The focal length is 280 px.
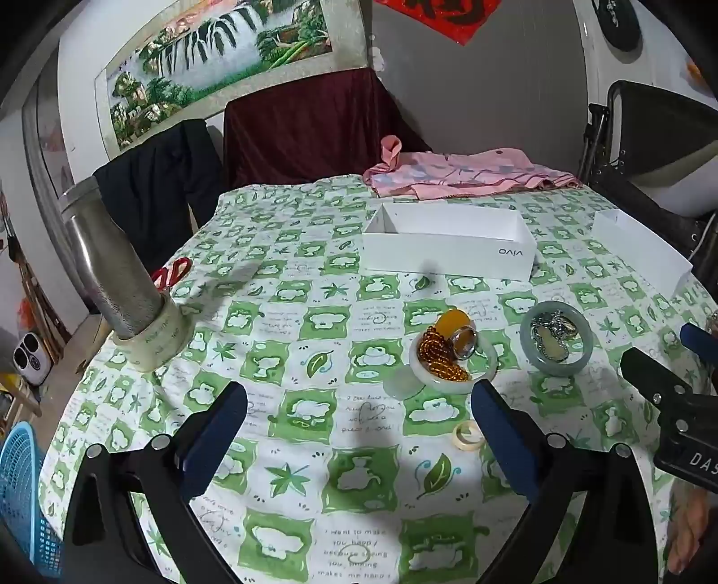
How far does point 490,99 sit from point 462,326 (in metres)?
0.858

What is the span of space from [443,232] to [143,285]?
36.3 cm

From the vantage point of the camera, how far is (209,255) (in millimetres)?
424

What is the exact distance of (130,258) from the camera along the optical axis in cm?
20.2

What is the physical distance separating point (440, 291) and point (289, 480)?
0.707ft

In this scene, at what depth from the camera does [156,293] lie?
242 millimetres

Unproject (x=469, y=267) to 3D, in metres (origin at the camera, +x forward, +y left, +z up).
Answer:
(0.274, -0.115, 0.040)

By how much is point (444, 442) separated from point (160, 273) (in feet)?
1.642

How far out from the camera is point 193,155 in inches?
25.83

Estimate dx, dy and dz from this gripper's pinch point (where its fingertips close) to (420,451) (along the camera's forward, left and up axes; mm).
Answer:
(20, -37, -55)

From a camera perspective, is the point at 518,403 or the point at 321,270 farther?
the point at 321,270

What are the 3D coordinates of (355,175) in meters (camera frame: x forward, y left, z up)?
(0.610, 0.011, 0.310)

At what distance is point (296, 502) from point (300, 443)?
0.138 ft

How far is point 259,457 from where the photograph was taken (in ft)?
0.518

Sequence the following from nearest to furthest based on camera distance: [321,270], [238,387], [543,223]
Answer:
1. [238,387]
2. [321,270]
3. [543,223]

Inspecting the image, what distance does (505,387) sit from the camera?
0.175m

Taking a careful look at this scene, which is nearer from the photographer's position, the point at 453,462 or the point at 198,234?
the point at 453,462

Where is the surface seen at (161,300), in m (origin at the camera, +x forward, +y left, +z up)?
(0.250, 0.221, 0.006)

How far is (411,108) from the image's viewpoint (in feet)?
2.253

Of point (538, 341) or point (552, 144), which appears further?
point (552, 144)

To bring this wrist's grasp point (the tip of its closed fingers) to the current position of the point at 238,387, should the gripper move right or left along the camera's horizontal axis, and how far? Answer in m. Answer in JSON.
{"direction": "left", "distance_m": 0.049}

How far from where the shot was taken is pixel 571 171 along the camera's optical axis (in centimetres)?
70.1

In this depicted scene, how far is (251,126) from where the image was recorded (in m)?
0.571

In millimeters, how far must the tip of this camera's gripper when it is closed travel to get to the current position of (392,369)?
80

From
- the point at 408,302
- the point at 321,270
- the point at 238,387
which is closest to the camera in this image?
the point at 238,387

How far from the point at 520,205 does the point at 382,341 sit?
0.388 meters

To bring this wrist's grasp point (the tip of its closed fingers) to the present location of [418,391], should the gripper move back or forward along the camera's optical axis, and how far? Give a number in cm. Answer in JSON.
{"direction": "forward", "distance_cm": 5.6}
